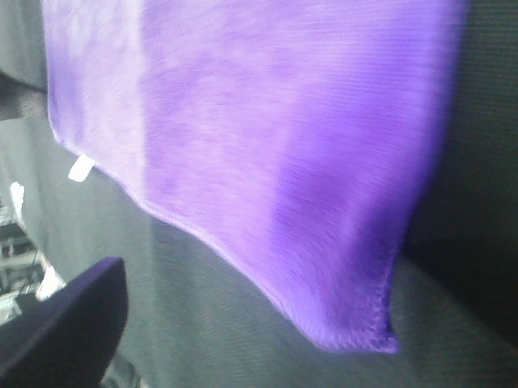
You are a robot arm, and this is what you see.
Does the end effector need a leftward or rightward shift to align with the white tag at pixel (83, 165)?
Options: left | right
left
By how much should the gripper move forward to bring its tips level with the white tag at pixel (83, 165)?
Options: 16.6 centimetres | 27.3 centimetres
16.6 centimetres
